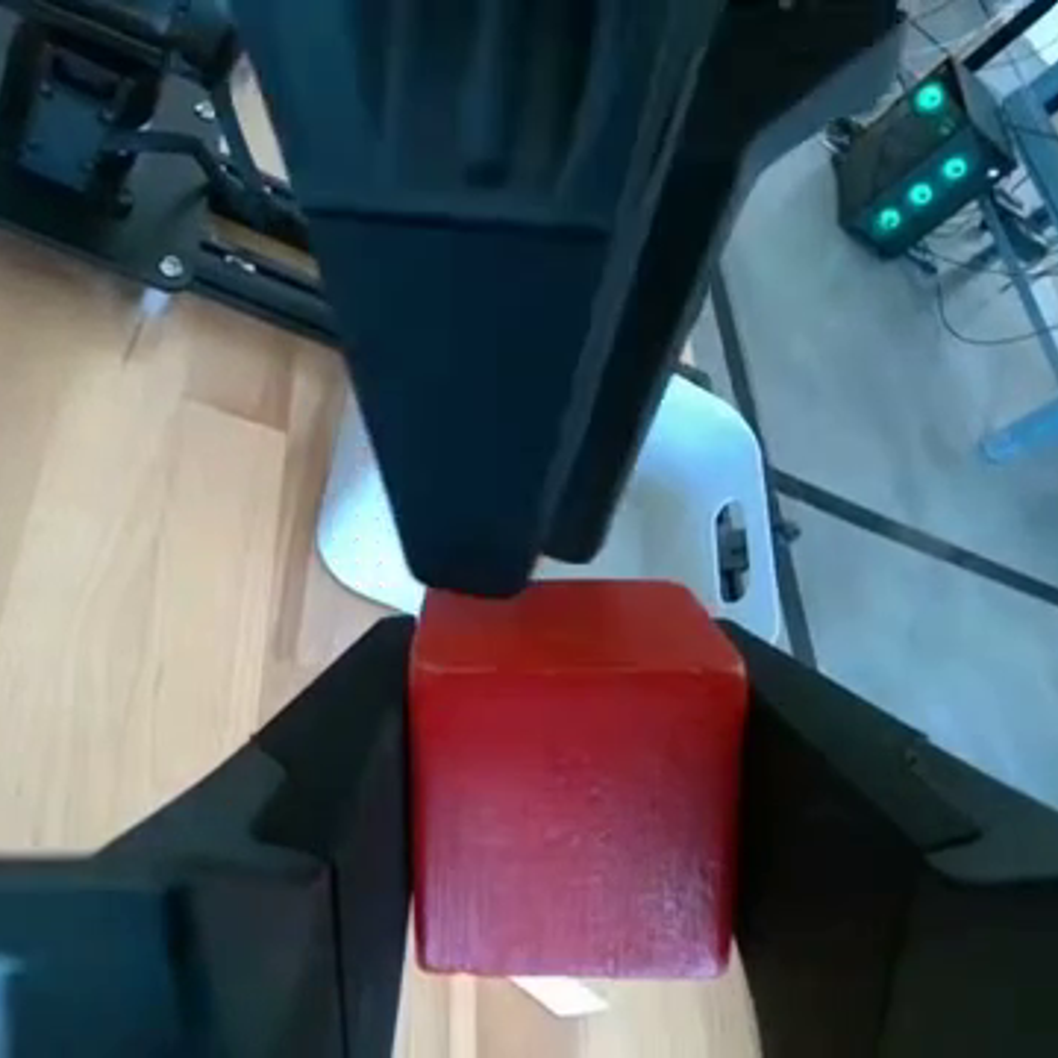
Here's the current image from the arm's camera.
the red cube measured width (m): 0.030
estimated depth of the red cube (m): 0.087
